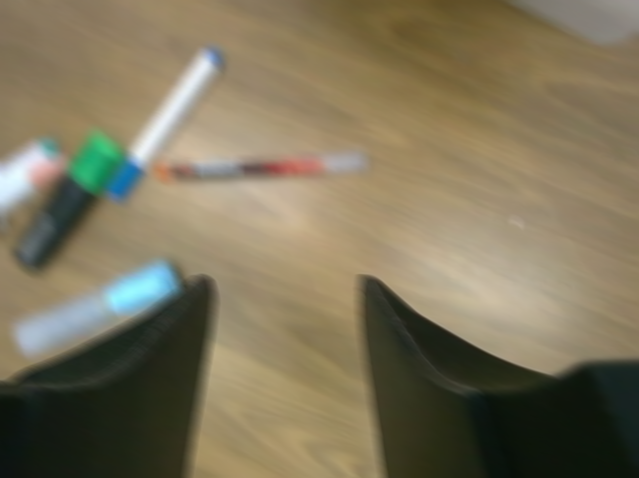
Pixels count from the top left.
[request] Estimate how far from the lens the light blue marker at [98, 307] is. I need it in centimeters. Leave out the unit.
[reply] 29.7
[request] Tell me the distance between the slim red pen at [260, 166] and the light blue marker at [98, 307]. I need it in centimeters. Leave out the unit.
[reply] 14.3
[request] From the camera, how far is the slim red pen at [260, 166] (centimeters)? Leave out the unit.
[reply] 30.2
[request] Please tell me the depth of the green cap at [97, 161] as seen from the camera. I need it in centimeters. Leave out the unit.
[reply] 29.8
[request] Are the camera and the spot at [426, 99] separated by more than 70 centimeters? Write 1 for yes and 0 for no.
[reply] 0
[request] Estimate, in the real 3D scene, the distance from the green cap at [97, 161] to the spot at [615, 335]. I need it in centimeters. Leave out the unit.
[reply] 35.6
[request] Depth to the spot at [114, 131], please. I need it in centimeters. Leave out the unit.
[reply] 31.4
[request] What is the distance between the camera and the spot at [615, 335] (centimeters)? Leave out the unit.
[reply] 29.4
